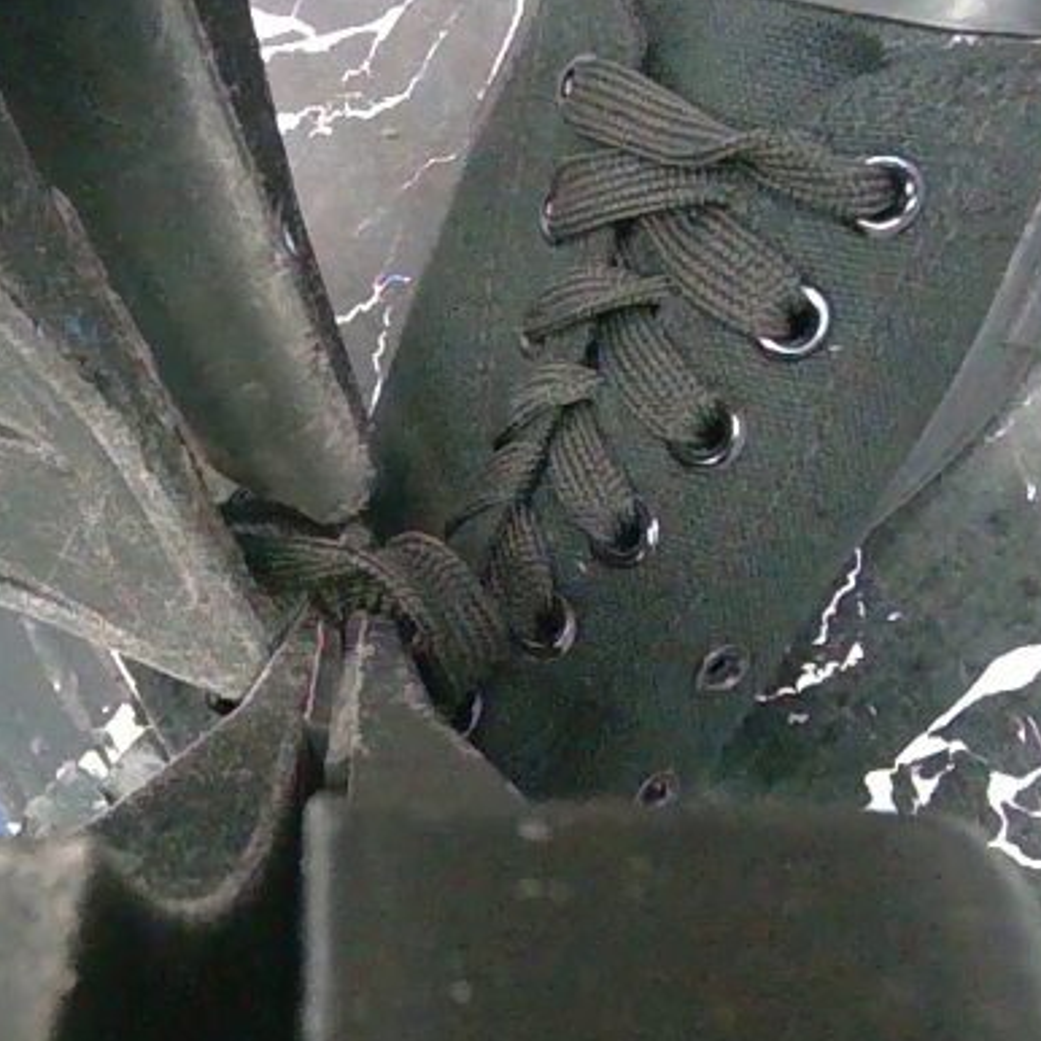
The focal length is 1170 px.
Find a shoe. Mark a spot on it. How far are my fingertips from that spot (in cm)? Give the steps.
Where the fingertips would meet: at (341, 641), depth ≈ 14.9 cm
Shoe: at (826, 93), depth ≈ 13.5 cm
Ahead = object depth - fingertip depth = 13.5 - 14.9 = -1.4 cm
Right of the fingertips ≈ 5.7 cm
Down from the fingertips ≈ -6.5 cm
Distance = √(ahead² + right² + down²) = √((-1.4)² + 5.7² + (-6.5)²) = 8.8 cm
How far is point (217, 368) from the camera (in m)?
0.134
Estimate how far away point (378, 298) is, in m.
0.229
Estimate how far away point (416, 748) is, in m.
0.096
